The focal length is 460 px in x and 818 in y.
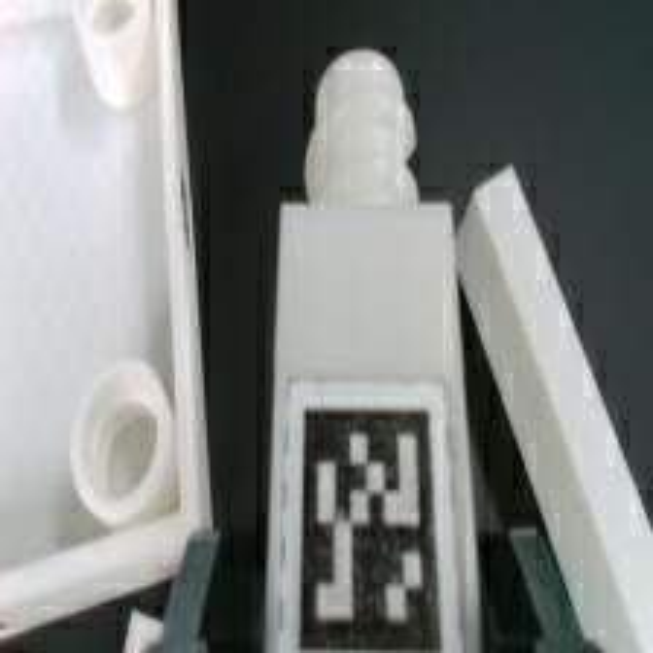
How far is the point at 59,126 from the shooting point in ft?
0.700

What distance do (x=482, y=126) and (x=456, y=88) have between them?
0.018 meters

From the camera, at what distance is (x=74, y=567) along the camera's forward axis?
0.478ft

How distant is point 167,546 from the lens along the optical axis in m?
0.151

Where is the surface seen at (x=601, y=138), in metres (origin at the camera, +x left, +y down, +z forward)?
(-0.146, -0.056, 0.249)

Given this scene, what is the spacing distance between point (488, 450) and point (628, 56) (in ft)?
0.553

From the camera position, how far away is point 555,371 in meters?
0.183

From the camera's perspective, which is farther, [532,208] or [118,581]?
[532,208]

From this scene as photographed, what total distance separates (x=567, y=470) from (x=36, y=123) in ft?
0.803

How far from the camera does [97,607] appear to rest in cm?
17.1

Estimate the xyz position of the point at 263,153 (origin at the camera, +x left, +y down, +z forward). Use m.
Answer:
(0.033, -0.046, 0.224)

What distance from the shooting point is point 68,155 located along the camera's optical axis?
0.210 meters

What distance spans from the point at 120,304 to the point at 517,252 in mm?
168

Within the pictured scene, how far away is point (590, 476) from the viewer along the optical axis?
0.573 feet

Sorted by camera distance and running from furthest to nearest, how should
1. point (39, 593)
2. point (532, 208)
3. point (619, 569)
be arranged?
point (532, 208) > point (619, 569) > point (39, 593)

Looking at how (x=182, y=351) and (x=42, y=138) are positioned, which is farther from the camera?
(x=42, y=138)

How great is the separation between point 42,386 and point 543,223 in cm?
23.2

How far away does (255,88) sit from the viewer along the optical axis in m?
0.232

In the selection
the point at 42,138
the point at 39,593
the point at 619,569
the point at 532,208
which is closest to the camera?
the point at 39,593

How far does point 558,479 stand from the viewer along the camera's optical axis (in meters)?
0.186

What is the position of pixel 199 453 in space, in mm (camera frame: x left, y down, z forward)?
(48, 27, 167)

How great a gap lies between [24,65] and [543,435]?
253 mm

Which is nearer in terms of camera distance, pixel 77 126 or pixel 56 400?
pixel 56 400
